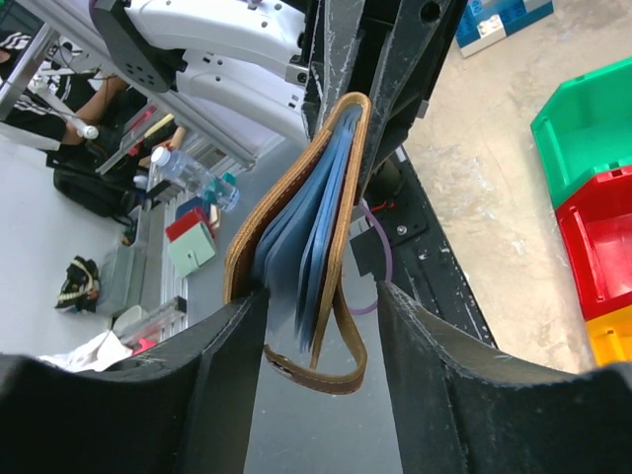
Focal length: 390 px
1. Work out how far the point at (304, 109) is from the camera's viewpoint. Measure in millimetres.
199 mm
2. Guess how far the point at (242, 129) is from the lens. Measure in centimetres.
78.1 cm
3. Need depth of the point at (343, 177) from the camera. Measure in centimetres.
11.8 cm
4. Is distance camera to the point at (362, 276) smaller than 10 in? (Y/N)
N
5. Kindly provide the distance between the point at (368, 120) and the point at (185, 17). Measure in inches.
11.0 in
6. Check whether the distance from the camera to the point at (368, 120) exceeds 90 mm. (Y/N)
Y
